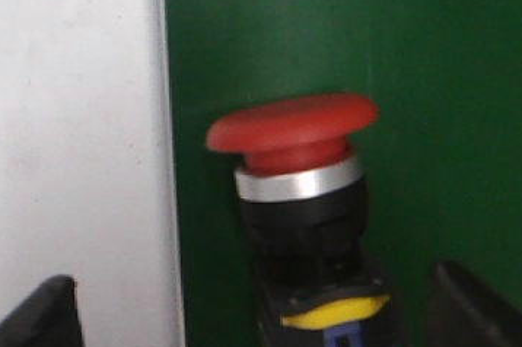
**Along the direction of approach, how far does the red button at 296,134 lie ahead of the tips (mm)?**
44mm.

